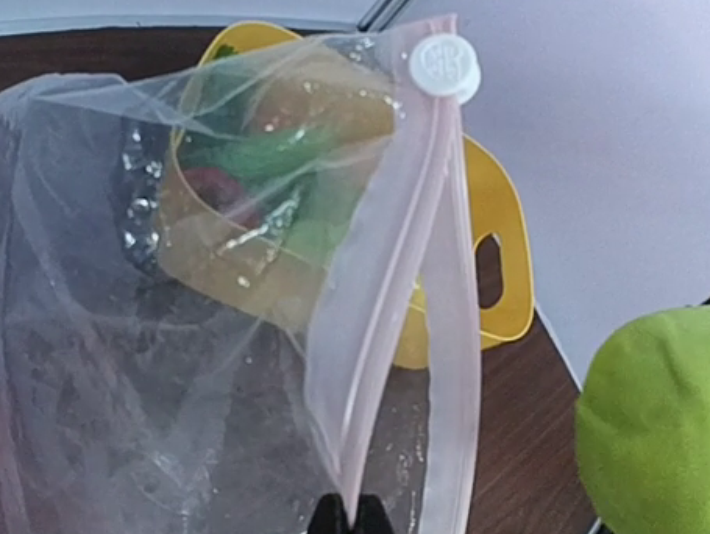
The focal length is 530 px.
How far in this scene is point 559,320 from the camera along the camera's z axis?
665 millimetres

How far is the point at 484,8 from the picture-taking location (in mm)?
616

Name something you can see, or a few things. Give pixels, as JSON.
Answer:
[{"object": "pale zipper strip", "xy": [378, 308]}]

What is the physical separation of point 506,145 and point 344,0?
296 millimetres

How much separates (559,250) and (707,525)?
594mm

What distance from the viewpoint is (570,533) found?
489 millimetres

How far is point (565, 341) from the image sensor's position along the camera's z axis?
0.666 meters

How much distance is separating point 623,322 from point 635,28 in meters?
0.356

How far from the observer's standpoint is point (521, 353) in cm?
57.4

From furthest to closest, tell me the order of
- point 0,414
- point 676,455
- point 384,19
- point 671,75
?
point 384,19 → point 671,75 → point 0,414 → point 676,455

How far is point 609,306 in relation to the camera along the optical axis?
0.611 metres

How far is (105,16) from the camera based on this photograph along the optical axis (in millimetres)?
453

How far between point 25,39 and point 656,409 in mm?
520

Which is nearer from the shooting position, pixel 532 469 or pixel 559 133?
pixel 532 469

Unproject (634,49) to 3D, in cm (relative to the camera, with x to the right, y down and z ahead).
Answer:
(32.1, -24.5, 50.6)

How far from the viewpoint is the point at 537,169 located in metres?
0.633

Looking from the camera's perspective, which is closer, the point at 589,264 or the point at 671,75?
the point at 671,75

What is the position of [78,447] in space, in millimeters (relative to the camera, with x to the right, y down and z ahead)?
(-153, 102, 253)
